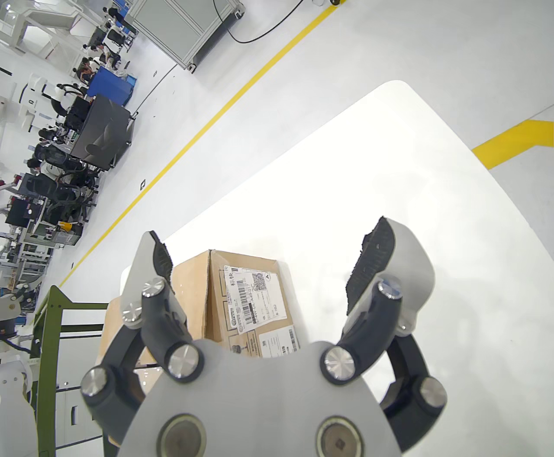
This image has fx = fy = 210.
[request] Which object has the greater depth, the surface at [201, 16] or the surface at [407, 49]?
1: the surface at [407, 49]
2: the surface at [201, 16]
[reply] 2
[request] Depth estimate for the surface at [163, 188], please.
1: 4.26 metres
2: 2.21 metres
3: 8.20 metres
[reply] 2
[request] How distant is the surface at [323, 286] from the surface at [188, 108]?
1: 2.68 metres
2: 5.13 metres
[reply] 1
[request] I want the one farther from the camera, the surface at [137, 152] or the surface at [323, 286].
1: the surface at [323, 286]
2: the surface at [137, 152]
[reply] 2
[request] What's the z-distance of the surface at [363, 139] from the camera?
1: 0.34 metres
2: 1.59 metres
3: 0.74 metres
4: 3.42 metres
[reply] 1
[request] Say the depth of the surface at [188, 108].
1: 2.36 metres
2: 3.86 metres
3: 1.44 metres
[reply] 1
